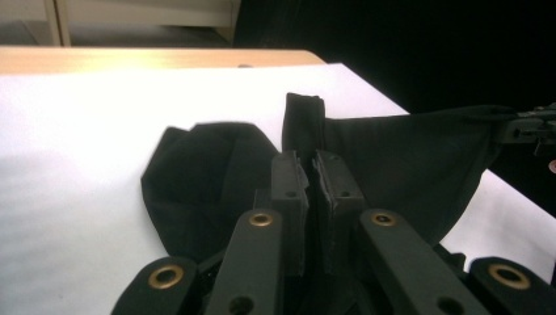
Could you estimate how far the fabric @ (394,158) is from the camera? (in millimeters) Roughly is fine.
219 millimeters.

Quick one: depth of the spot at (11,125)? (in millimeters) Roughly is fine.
246 millimeters.

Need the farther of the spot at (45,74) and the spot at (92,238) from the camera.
The spot at (45,74).

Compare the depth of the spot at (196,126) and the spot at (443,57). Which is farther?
The spot at (443,57).

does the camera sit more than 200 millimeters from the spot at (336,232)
No.

